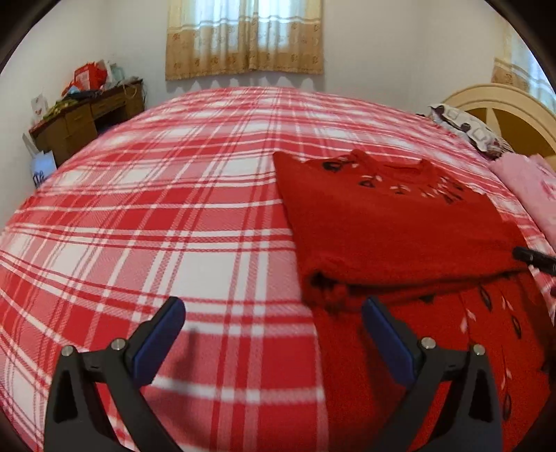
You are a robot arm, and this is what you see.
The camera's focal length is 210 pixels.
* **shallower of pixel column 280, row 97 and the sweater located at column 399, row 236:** sweater located at column 399, row 236
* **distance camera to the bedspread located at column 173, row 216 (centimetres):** 19.3
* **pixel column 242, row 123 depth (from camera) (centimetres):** 40.0
